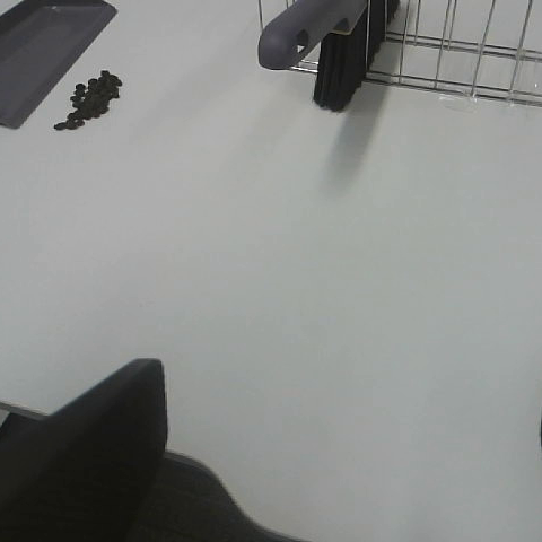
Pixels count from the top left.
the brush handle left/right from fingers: 2.9 cm left
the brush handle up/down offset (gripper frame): 7.8 cm up
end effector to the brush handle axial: 32.2 cm
